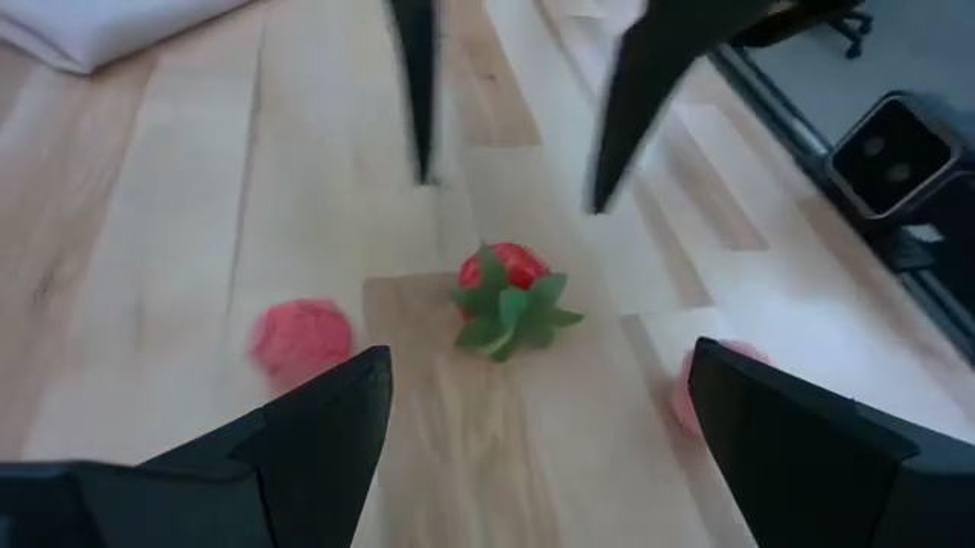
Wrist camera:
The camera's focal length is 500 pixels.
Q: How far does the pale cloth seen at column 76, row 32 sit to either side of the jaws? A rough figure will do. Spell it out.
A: nineteen centimetres to the left
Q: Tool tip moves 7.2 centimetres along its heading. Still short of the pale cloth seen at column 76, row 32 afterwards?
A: yes
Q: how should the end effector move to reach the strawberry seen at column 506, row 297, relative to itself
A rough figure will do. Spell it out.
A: one centimetre to the left, zero centimetres up, four centimetres forward
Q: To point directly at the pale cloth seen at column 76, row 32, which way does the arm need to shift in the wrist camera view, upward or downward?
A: up
